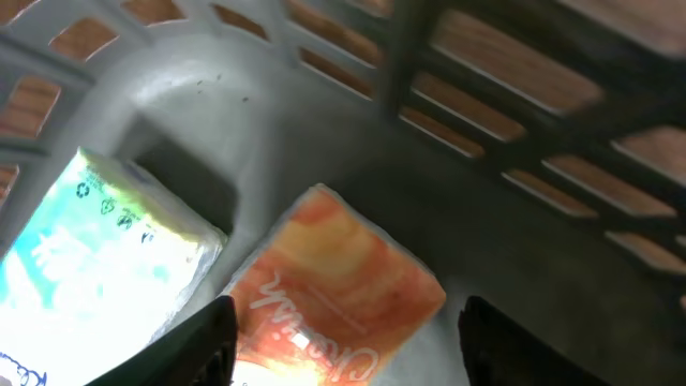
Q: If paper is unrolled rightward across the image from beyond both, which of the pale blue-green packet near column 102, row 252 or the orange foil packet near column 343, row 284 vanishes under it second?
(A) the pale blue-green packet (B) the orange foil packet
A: (B)
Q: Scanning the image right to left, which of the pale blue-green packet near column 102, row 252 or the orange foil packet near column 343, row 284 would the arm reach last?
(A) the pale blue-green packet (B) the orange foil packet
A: (A)
